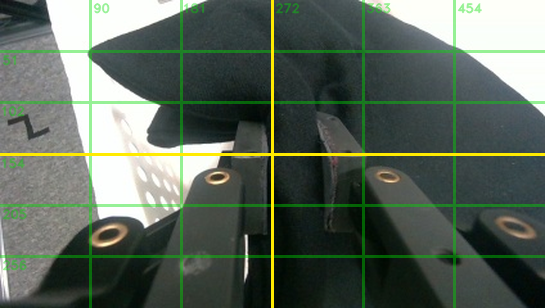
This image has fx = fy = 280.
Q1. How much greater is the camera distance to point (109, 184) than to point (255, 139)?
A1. 104 millimetres

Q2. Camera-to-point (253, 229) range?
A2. 82 millimetres

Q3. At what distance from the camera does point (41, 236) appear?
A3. 809 millimetres

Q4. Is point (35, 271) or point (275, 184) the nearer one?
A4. Point (275, 184)

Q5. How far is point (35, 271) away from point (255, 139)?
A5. 1013 millimetres

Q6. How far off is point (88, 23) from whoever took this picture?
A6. 236 millimetres

